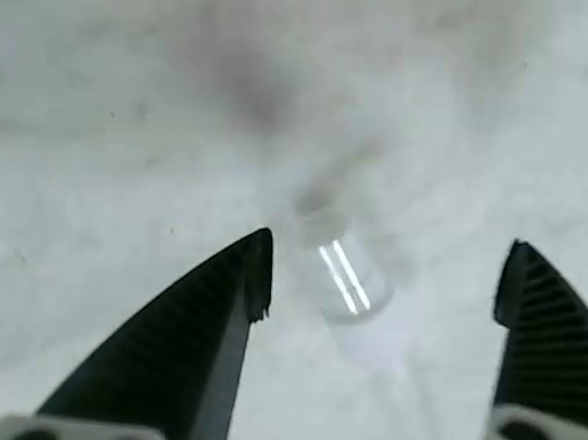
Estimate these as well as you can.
### Which one is more distant from the lens: point (98, 56) or point (390, 229)? Answer in JSON.
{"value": "point (390, 229)"}

### What's the distance to point (187, 159) from the camera position? In mm, please. Answer in JSON.
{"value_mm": 174}

### Looking at this photo, what's the depth of point (35, 154)? In mm, please. Answer in JSON.
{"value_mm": 166}

### Need depth of point (381, 233) from the camera. In mm, please. Answer in JSON.
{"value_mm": 193}

### What's the z-distance of point (398, 56) from the camera? In mm, please. Answer in JSON.
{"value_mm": 161}

### How far is point (238, 64) from me, looking through this camera? In mm, please. Answer in JSON.
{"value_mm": 160}

